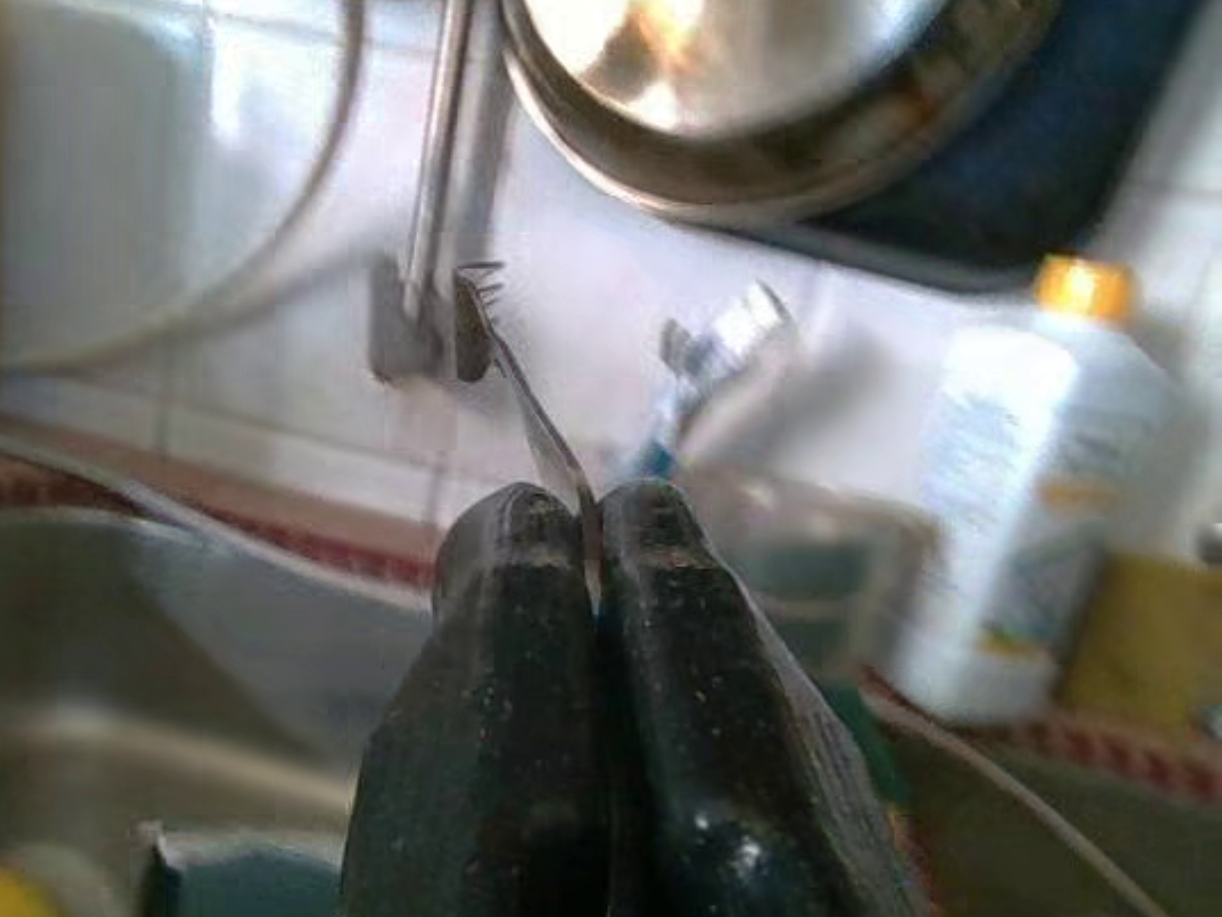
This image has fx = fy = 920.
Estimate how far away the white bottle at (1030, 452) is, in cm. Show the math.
True size ~ 21.8 cm
Edge pixels: (922, 707), (1109, 267)
Size in the image = sqrt((1109 - 922)**2 + (707 - 267)**2) = 478 px
Distance from the camera = focal length * true size / size in the image = 920 * 21.8 / 478 = 42.0 cm
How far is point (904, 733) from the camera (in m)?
0.432
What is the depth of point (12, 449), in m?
0.542
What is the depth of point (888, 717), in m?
0.430
